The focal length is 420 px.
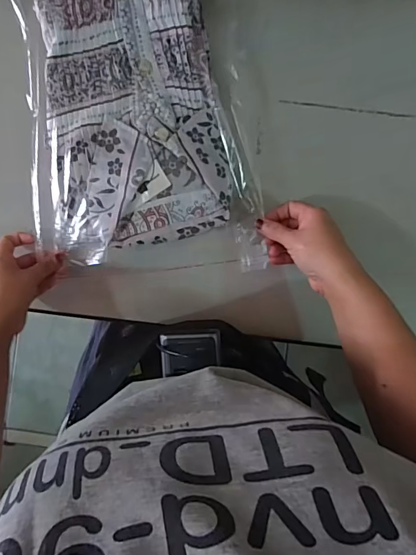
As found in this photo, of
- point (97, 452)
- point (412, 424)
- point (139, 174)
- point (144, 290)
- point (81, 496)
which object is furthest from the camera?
point (144, 290)

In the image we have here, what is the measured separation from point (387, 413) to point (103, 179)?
36.7cm

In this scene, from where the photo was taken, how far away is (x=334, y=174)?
55.4 cm

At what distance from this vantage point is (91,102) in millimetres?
465

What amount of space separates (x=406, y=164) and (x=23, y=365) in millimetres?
1109

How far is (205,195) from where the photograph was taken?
480 millimetres

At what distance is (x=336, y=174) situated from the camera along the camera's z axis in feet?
1.821

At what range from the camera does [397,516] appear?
231 mm

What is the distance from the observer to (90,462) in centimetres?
25.1

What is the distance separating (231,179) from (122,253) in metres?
0.160

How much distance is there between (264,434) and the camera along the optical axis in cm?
27.7

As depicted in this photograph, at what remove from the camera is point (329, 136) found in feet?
1.799

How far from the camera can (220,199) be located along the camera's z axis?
1.582ft

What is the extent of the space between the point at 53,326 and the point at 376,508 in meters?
1.113

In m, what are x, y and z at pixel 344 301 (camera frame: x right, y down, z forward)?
(0.130, 0.021, 0.437)

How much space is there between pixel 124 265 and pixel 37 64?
0.263 m

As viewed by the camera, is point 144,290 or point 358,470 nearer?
point 358,470

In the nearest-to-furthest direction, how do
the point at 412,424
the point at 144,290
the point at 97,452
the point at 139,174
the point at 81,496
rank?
the point at 81,496
the point at 97,452
the point at 412,424
the point at 139,174
the point at 144,290

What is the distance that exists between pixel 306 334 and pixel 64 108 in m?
0.401

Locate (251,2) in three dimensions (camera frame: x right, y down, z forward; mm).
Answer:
(51, -339, 508)

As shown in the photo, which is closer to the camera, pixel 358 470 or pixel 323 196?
pixel 358 470

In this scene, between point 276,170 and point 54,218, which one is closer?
point 54,218

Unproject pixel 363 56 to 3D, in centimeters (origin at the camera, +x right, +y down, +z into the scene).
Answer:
(18.9, -27.7, 53.6)
